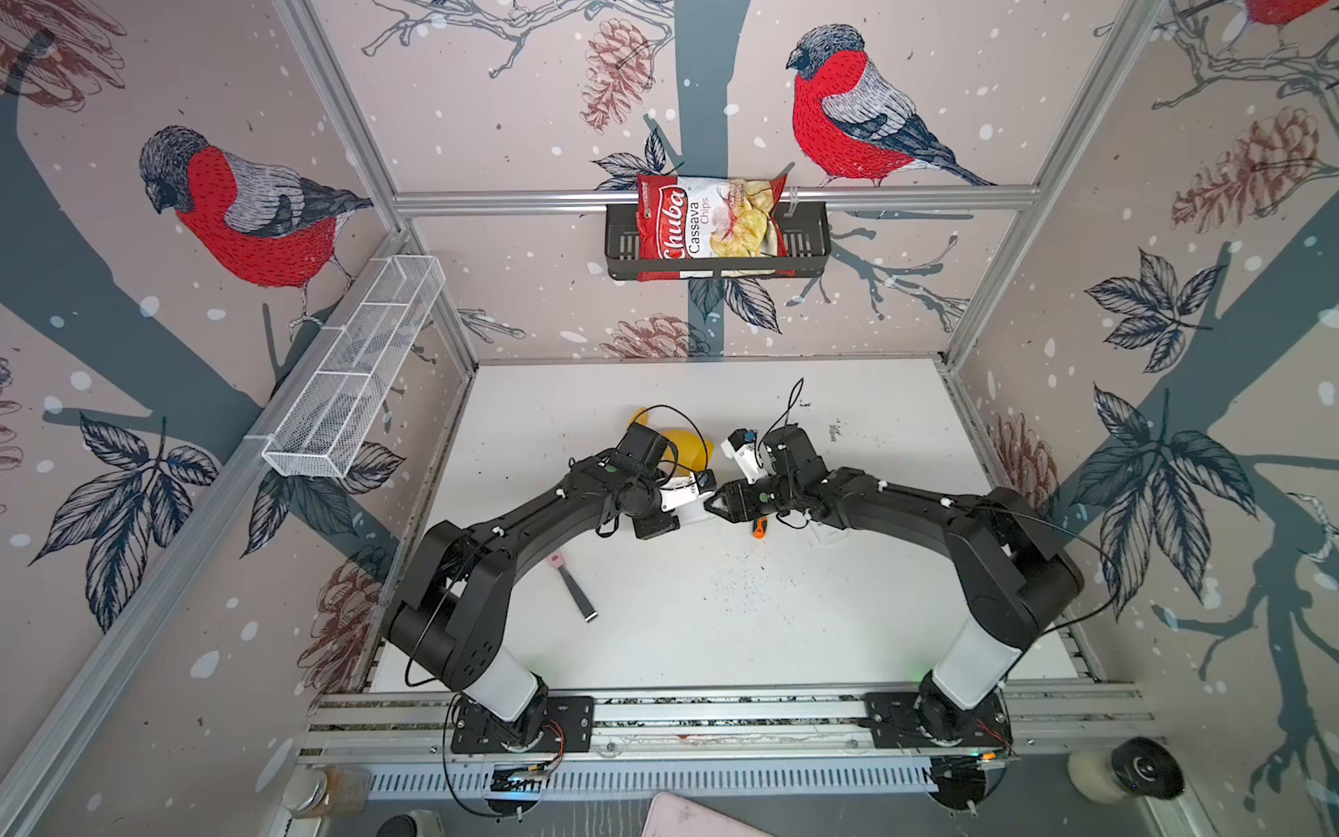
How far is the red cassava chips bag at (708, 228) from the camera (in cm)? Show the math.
Actual size ≈ 24.8 cm
Edges: (637, 228), (778, 228)
Size in the image = 778 - 637 = 141 px
Focal length ≈ 510 px
Distance from the camera = focal length * actual size / size in the image = 510 * 24.8 / 141 = 89.7 cm
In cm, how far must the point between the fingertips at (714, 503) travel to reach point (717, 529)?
7.9
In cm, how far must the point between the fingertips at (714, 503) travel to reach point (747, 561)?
12.3
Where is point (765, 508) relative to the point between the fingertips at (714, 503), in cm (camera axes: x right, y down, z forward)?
7.5, -1.3, -9.8
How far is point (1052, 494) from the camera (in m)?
0.944
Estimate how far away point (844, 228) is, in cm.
102.6
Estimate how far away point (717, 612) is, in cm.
85.4
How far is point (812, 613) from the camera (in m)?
0.857
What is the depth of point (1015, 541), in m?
0.527
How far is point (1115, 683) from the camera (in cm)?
81.1
